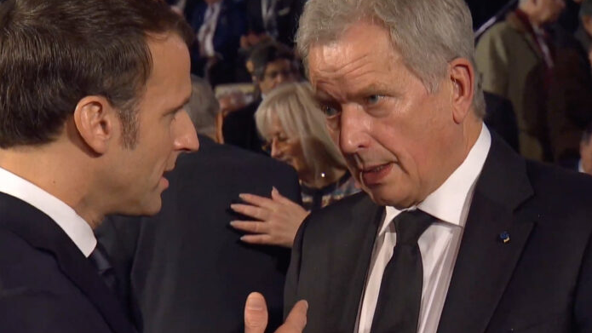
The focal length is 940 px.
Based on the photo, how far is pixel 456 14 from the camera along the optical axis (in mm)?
1784

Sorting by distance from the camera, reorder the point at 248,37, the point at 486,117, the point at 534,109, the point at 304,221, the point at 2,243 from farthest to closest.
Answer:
the point at 248,37 → the point at 534,109 → the point at 486,117 → the point at 304,221 → the point at 2,243

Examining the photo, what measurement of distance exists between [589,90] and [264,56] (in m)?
1.85

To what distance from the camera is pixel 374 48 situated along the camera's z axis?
1766mm

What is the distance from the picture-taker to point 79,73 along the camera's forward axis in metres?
1.54

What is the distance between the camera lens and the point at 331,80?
180cm

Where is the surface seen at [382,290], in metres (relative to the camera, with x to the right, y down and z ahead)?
(0.17, 0.24, 1.84)

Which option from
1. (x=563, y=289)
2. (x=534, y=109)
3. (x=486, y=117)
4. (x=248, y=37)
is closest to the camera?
(x=563, y=289)

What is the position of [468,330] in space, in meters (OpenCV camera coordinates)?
(0.31, 0.29, 1.68)

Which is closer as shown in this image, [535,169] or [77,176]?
[77,176]

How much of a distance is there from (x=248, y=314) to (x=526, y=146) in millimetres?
4055

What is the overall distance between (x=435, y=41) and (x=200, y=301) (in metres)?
1.00

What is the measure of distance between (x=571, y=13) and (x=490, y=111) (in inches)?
95.0

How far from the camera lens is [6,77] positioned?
5.13 ft

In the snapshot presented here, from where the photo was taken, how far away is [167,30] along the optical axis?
5.49 ft

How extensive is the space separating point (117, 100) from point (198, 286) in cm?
92

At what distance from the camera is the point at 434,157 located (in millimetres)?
1809

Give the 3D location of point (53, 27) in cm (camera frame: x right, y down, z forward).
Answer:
(-40, -23, 154)

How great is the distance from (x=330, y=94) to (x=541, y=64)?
12.9 feet

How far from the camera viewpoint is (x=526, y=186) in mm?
1814

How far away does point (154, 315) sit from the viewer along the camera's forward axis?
2.45 m

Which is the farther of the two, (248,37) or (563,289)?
(248,37)

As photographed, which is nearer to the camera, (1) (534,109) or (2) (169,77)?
(2) (169,77)
